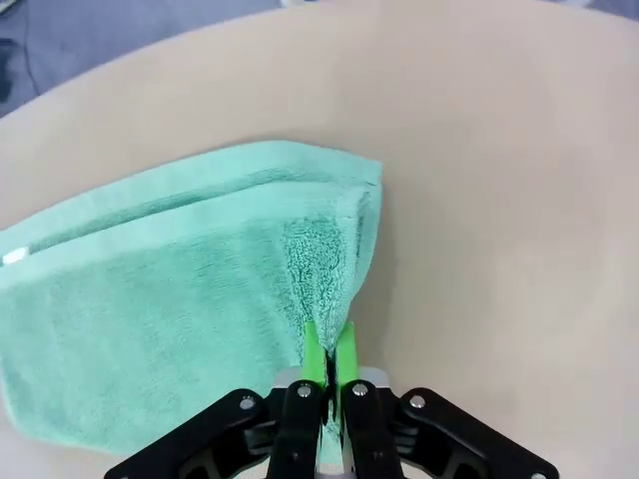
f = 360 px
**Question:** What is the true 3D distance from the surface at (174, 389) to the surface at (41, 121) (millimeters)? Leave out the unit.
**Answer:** 212

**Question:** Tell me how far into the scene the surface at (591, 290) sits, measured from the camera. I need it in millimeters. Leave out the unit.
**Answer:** 194

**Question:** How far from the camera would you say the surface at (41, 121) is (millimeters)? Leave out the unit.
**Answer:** 195

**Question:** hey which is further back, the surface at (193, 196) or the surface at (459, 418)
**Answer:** surface at (193, 196)

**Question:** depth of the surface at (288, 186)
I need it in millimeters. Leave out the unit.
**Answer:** 171

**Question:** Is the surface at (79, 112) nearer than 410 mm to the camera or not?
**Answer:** Yes.

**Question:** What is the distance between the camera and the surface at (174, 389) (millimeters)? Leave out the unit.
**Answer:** 193

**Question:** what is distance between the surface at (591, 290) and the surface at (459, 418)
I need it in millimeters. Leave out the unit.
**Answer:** 179

